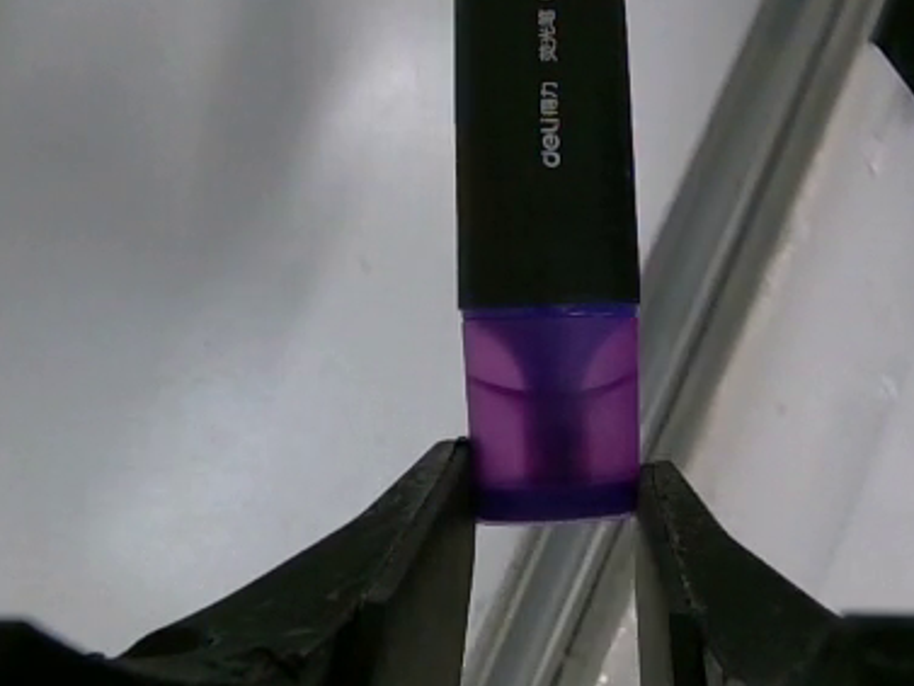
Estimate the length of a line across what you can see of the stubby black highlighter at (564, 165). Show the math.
Actual size ≈ 2.6 cm
Edges: (456, 168), (631, 164)
Apparent size = sqrt((631 - 456)^2 + (168 - 164)^2) = 175 px
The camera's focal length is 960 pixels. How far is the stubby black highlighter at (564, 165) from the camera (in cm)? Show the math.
Depth = focal length * actual size / apparent size = 960 * 2.6 / 175 = 14.3 cm
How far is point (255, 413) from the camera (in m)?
0.28
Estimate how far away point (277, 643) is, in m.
0.07
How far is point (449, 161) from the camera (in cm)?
30.9
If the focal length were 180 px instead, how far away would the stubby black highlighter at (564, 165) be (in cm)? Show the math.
Depth = focal length * actual size / apparent size = 180 * 2.6 / 175 = 2.7 cm
